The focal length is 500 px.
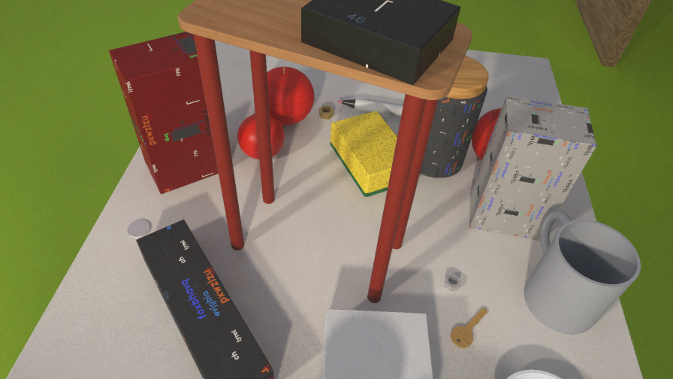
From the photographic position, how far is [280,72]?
68.0cm

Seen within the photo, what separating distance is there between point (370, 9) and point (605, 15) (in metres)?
2.477

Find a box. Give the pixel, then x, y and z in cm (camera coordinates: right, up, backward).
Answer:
(529, 165), at (20.3, 2.5, -52.3)

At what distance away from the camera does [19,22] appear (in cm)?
232.6

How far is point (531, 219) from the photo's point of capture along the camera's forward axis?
0.580 meters

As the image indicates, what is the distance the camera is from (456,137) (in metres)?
0.608

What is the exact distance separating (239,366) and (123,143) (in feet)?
5.177

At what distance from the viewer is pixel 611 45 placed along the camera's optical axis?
2.260 meters

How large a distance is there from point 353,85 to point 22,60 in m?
1.947

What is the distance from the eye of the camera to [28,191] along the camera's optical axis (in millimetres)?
1646

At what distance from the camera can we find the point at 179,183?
62.7 cm

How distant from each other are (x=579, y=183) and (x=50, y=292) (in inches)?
54.37

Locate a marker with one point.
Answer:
[373, 106]

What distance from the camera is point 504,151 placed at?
516 millimetres

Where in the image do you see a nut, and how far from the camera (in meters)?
(327, 110), 0.745 meters

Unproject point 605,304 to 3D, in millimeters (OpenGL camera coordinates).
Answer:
(258, -110, -478)

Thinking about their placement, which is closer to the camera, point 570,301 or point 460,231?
point 570,301

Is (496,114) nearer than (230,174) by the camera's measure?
No

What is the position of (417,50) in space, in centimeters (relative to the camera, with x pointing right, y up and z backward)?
(5.0, 8.6, -30.8)

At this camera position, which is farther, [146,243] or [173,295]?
[146,243]
